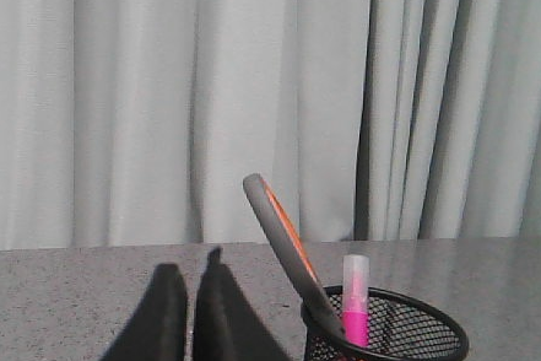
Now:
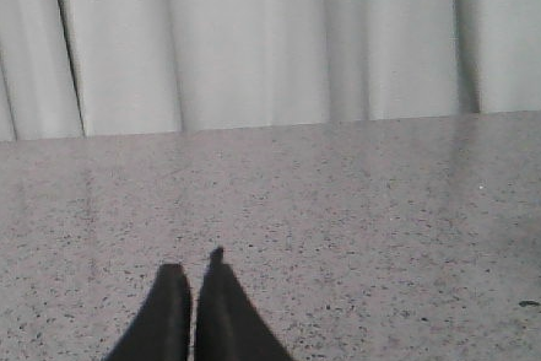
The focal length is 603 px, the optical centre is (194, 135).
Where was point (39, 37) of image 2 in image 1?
out of view
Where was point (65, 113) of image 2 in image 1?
out of view
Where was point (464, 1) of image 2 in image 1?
[196, 145]
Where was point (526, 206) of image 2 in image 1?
hidden
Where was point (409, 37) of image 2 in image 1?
[148, 174]
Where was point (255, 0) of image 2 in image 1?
[6, 126]
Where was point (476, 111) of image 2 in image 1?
[201, 241]
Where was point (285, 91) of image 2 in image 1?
[28, 217]
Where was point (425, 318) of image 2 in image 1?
out of view
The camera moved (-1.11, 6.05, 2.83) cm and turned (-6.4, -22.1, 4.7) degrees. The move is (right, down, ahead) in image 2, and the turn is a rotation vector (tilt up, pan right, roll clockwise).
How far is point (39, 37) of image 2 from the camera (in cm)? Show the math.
In image 1: out of view, so can't triangulate
Depth by eye ≈ 59.5 cm
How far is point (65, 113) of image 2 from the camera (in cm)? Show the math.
In image 1: out of view, so can't triangulate
Depth by eye ≈ 62.3 cm
